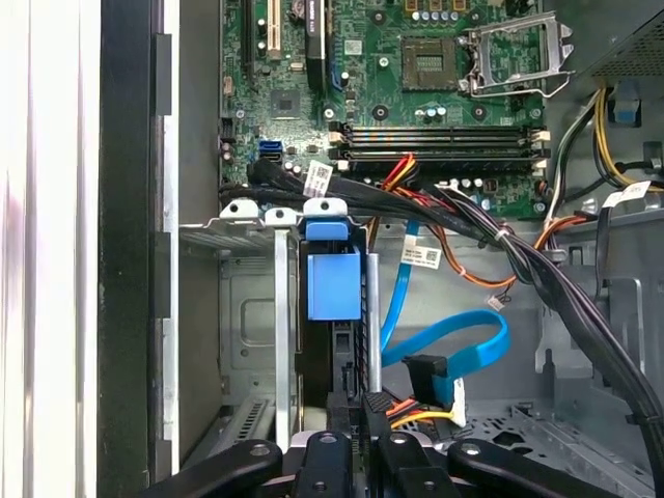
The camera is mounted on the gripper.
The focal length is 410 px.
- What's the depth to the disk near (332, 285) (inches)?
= 6.4
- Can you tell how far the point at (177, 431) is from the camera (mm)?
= 151
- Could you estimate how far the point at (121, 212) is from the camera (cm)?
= 14.6
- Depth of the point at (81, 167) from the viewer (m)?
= 0.324
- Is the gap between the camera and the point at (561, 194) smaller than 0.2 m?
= No
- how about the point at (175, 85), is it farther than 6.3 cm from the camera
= Yes
